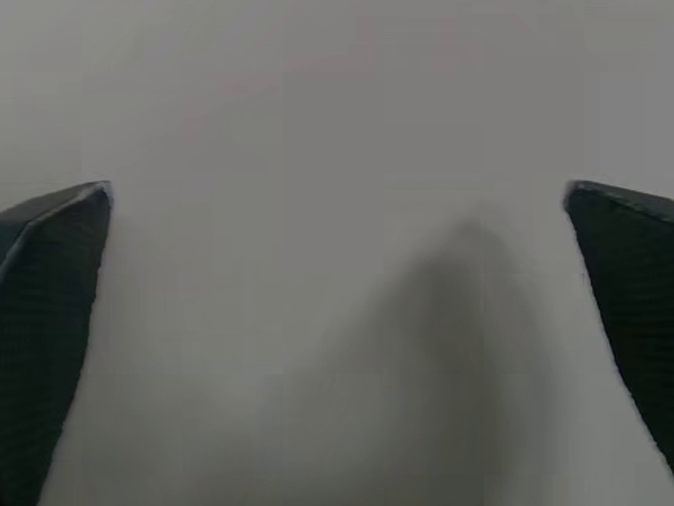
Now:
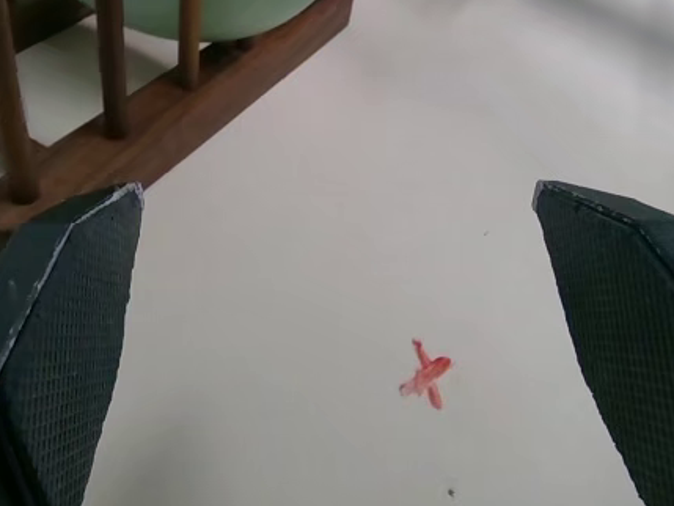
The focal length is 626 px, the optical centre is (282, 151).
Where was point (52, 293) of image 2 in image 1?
on the gripper
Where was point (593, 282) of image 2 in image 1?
on the gripper
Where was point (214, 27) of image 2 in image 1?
out of view
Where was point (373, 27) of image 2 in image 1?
out of view
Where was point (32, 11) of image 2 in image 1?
out of view
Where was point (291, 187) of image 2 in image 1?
out of view
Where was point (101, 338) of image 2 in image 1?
on the gripper
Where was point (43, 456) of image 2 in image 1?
on the gripper
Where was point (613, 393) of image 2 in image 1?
on the gripper
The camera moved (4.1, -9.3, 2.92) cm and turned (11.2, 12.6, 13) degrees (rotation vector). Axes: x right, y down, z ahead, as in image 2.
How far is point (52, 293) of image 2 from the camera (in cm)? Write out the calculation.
Match in image 1: it moves with the camera, so can't triangulate
Estimated depth ≈ 6.8 cm
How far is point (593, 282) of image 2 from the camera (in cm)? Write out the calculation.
Match in image 1: it moves with the camera, so can't triangulate
Estimated depth ≈ 8.6 cm
